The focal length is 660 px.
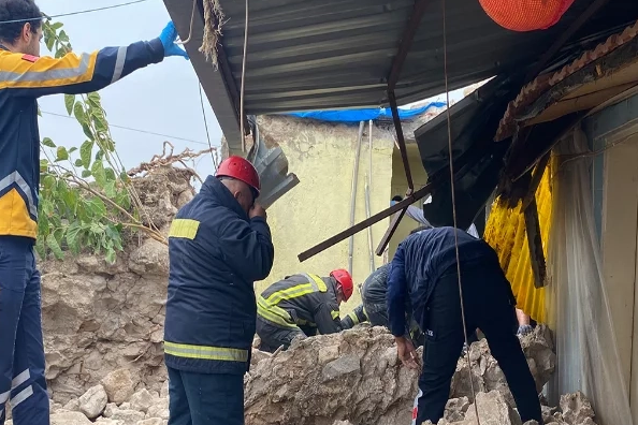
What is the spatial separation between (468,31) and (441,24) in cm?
20

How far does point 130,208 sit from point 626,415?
4.33 metres

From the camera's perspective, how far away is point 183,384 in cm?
327

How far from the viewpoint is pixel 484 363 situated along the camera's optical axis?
14.3 ft

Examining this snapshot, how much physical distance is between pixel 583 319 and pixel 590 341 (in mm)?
148

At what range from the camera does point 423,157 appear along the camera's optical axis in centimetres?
475

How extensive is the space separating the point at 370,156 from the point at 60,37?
14.0 ft

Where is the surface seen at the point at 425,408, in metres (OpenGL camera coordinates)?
(0.58, -1.06, -3.55)

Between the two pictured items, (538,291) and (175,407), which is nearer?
(175,407)

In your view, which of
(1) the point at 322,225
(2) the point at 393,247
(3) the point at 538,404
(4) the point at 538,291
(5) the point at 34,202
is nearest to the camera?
(5) the point at 34,202

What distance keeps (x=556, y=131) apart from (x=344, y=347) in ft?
6.42

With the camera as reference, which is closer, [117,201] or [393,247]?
[117,201]

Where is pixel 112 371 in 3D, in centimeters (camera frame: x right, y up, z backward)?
(-167, -129, -537)

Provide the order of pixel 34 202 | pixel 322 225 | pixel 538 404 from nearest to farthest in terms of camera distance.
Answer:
pixel 34 202 → pixel 538 404 → pixel 322 225

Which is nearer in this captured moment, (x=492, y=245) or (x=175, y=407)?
(x=175, y=407)

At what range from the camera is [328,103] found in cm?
441

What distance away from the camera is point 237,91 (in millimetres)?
3842

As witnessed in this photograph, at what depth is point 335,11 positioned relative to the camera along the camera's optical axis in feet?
9.54

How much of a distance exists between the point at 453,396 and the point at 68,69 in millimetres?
2970

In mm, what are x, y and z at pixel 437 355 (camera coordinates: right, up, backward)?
(651, -786, -3585)

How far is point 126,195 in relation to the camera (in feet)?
19.2

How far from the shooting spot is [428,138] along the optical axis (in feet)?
15.3

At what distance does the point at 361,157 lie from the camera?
331 inches
